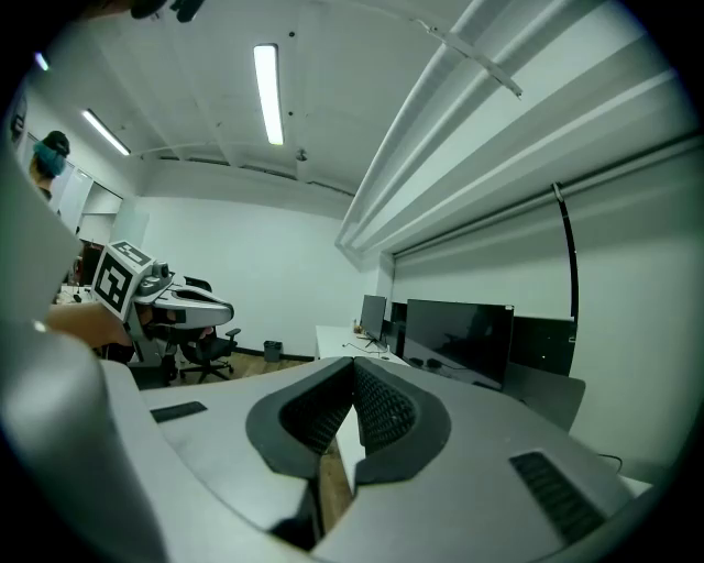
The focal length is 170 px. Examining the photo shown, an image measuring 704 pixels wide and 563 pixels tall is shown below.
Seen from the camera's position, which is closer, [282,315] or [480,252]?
[480,252]

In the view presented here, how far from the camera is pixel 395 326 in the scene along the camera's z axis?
4.329 feet

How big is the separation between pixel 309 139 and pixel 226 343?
294.2 cm

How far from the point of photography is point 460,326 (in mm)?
574

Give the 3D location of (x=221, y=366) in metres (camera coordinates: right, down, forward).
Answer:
(-1.640, 1.127, 1.617)

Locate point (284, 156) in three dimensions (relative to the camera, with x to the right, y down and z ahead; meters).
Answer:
(-1.233, -2.170, 2.502)

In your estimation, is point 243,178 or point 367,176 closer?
point 367,176

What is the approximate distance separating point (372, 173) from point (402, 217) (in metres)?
0.633

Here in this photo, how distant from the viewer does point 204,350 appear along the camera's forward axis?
49.12 inches

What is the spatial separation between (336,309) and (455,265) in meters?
2.038

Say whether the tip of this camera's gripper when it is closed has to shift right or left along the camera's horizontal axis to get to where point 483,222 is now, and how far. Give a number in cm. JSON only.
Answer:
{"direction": "right", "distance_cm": 85.3}

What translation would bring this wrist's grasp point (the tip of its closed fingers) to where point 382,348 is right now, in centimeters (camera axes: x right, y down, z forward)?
(27.6, 59.7, 133.3)

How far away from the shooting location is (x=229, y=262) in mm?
2392

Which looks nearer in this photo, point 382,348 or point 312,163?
point 382,348

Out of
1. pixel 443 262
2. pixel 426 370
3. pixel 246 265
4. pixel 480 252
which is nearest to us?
pixel 426 370

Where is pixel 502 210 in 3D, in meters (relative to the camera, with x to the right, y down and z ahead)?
(0.886, -0.394, 0.754)

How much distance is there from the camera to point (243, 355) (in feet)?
7.476

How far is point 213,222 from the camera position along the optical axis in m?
2.358

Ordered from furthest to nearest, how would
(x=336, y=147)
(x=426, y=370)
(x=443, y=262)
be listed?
(x=336, y=147), (x=443, y=262), (x=426, y=370)

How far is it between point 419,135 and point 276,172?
262.3cm

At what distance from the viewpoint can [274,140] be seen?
1574 millimetres

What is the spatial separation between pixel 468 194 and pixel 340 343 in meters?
1.521

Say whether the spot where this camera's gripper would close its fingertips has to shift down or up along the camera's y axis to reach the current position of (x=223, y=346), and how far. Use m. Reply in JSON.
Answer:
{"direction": "down", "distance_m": 0.690}

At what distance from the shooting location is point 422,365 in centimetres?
74.9

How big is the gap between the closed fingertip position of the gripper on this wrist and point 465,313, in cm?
63.5

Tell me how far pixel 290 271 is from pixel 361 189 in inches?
73.17

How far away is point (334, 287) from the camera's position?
2.789m
